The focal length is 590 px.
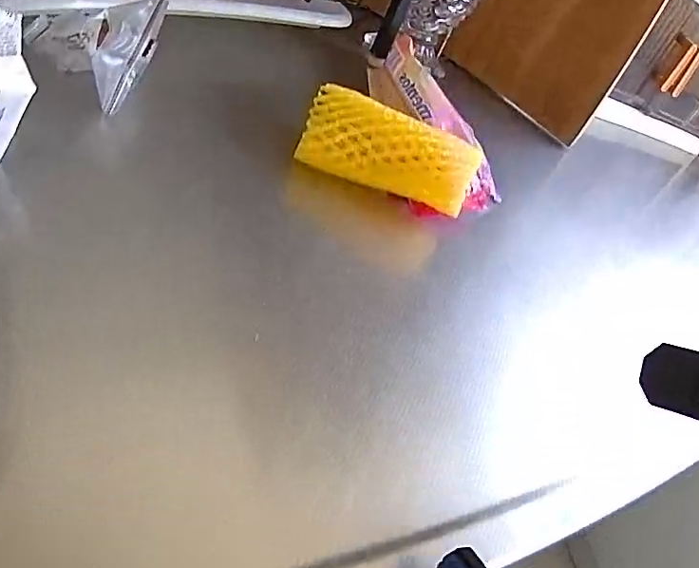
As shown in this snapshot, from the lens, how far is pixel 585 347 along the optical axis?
0.304m

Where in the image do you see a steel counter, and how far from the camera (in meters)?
[162,351], 0.196 meters

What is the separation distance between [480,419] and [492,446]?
0.013 metres

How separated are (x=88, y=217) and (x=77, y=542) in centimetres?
13.6

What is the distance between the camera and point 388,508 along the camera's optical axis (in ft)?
0.631

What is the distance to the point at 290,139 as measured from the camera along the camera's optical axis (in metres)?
0.315

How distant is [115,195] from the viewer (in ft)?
0.782

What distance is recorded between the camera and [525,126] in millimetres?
476

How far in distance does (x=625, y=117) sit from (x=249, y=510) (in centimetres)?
64.7

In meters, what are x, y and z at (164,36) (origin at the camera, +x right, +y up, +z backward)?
(-0.111, 0.168, -0.351)

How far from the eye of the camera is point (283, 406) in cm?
20.2

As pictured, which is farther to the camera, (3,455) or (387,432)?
(387,432)

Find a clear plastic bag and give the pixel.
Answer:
[124,57]

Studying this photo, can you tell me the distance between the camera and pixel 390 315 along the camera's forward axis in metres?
0.254

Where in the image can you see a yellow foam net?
(386,149)

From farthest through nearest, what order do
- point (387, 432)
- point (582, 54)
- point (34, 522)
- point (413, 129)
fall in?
point (582, 54), point (413, 129), point (387, 432), point (34, 522)

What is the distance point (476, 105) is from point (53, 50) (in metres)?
0.314

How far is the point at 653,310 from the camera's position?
0.372m

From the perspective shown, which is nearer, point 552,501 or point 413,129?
point 552,501

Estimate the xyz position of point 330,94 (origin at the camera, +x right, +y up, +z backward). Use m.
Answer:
(-0.006, 0.099, -0.297)
